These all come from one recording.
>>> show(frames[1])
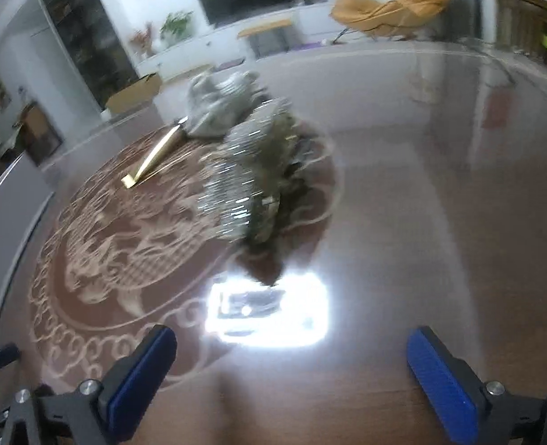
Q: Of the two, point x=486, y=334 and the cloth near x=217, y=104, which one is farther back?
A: The cloth near x=217, y=104
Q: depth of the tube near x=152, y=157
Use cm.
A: 26.4cm
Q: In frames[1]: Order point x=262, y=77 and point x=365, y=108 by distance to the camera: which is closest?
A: Point x=365, y=108
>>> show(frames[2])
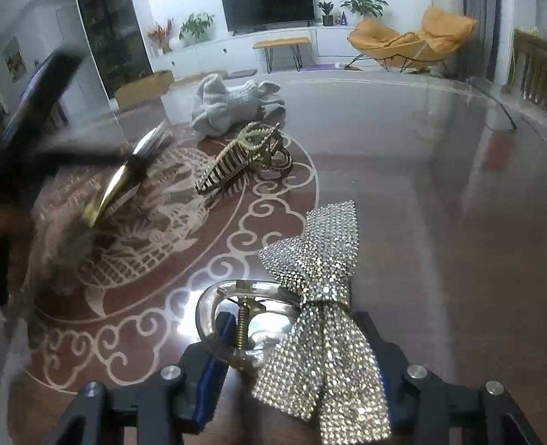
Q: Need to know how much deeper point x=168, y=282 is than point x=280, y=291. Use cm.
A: 3.6cm
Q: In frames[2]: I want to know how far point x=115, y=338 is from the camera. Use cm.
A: 12.4cm
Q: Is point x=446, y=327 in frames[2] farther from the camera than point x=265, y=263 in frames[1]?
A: No
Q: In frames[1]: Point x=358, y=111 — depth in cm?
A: 23.4cm
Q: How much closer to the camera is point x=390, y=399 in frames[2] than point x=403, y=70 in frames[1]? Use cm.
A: 22.4cm
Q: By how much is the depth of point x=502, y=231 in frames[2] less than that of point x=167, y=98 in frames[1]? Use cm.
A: 31.5cm
